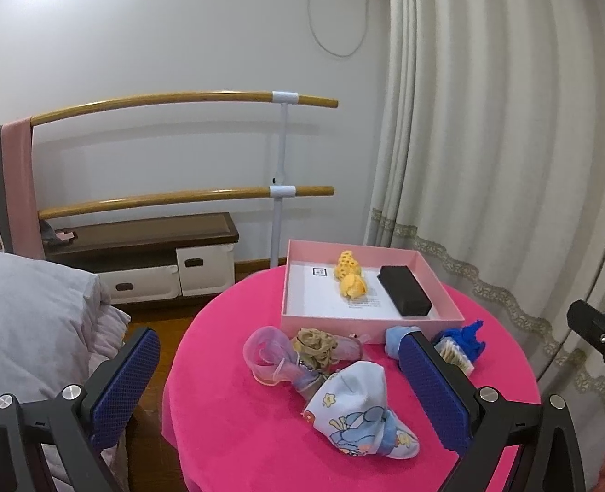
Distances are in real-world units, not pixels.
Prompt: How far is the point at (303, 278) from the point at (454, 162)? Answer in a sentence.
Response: I'd say 1149 mm.

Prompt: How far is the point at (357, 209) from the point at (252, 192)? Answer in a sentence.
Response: I'd say 962 mm.

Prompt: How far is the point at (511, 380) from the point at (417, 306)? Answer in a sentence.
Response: I'd say 218 mm.

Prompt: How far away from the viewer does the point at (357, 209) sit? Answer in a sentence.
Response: I'd say 2109 mm.

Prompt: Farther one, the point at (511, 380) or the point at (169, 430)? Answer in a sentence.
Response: It's the point at (511, 380).

